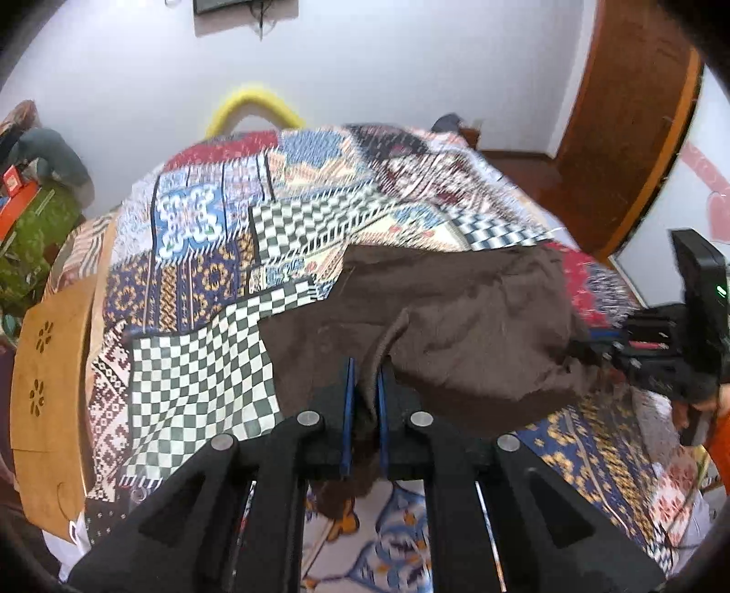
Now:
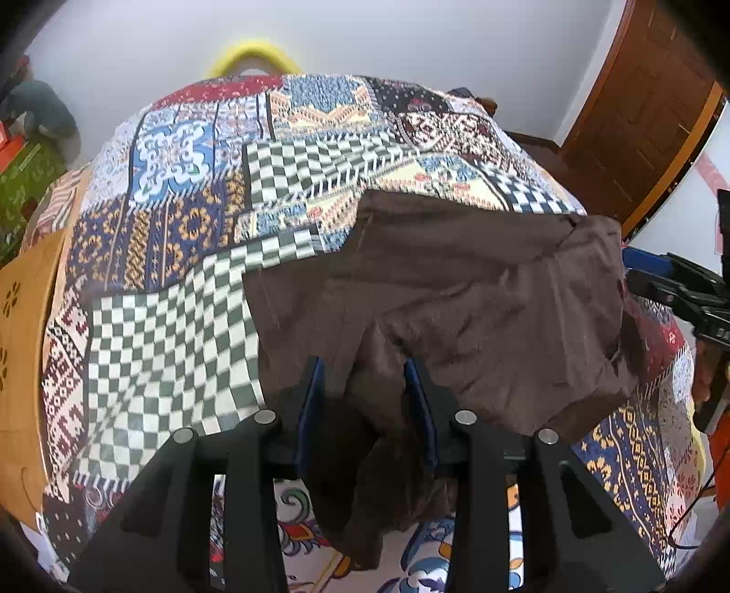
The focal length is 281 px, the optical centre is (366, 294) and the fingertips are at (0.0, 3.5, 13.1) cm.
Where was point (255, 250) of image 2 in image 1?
[266, 299]
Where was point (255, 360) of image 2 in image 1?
[271, 382]
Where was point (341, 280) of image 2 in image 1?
[329, 322]
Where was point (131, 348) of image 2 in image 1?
[169, 379]
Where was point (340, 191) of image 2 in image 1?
[330, 246]
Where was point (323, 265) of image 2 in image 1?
[316, 309]
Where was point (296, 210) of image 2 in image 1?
[296, 265]
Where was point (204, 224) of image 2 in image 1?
[223, 277]
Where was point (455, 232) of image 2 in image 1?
[414, 278]
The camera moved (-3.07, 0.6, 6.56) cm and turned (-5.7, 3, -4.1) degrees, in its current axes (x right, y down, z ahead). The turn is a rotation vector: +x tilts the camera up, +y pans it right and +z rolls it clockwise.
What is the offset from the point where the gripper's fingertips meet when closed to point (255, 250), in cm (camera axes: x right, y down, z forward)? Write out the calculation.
Same point in image 1: (266, 299)
Lens distortion: too large to triangulate
Depth ≈ 22.8 cm
Right of the camera ≈ -9.6 cm
Down from the camera ≈ -3.8 cm
Offset = (right, down, depth) - fingertips = (-9.6, -3.8, 22.8) - (0.0, 3.5, 13.1) = (-9.6, -7.3, 9.7) cm
Between the fingers? no
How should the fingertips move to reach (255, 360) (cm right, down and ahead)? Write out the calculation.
Same point in image 1: (271, 382)
Lens distortion: too large to triangulate
Depth ≈ 15.9 cm
Right of the camera ≈ -6.8 cm
Down from the camera ≈ 4.1 cm
Offset = (right, down, depth) - fingertips = (-6.8, 4.1, 15.9) - (0.0, 3.5, 13.1) = (-6.8, 0.6, 2.8) cm
Between the fingers? no
